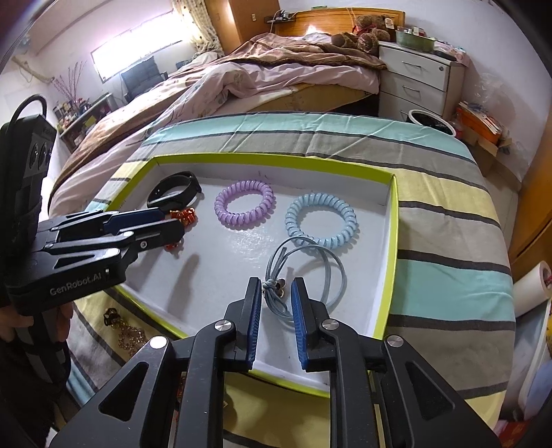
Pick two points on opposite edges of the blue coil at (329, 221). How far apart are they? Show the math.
Physical size ≈ 5.5 cm
Endpoints: (288, 209), (356, 229)
Size in pixels = √((356 - 288)² + (229 - 209)²) = 71 px
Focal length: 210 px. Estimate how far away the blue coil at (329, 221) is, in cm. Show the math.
Distance = focal length × physical size / size in pixels = 210 × 5.5 / 71 = 16.3 cm
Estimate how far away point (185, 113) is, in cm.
55.8
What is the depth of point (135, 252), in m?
0.117
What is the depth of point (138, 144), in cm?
51.9
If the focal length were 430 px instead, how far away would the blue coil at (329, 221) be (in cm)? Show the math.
Distance = focal length × physical size / size in pixels = 430 × 5.5 / 71 = 33.3 cm
